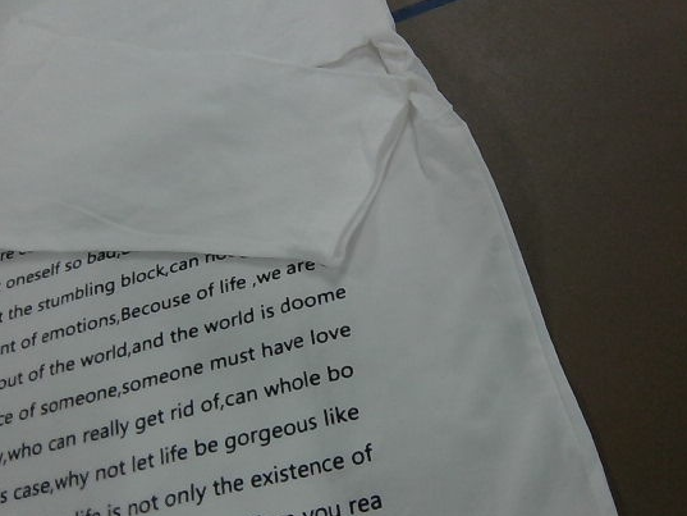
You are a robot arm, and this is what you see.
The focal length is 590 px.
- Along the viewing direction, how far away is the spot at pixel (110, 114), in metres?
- 0.432 m
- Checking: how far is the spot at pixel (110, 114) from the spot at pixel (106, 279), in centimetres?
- 12.7 cm
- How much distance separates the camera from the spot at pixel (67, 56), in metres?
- 0.467 m
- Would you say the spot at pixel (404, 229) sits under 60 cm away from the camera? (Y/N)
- Y
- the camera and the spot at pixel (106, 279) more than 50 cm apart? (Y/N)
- N
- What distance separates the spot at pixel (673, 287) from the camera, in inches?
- 11.6 in
